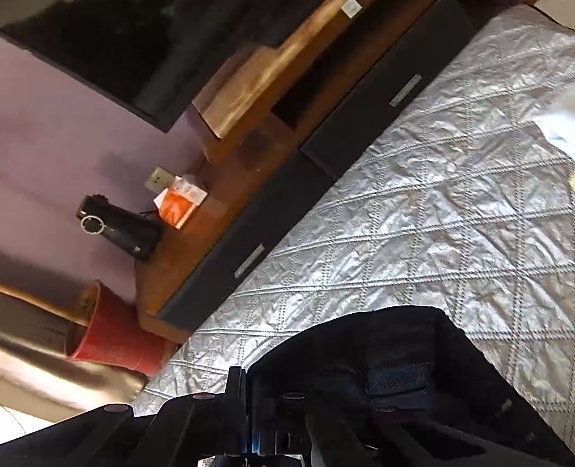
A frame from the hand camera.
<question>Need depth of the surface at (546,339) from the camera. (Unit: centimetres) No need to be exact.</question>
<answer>23</answer>
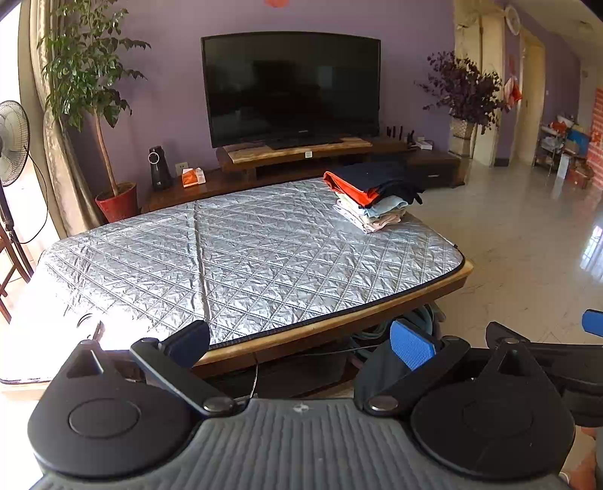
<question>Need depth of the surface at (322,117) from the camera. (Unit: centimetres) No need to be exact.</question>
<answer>155</answer>
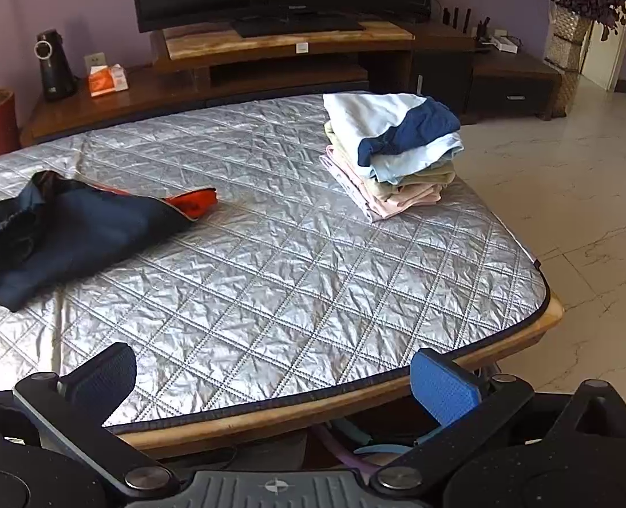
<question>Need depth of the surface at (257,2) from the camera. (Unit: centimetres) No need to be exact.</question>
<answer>124</answer>
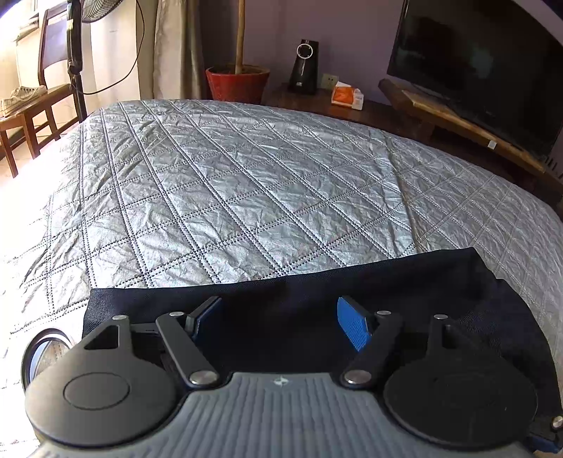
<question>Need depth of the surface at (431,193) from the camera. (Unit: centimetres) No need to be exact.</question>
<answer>34</answer>
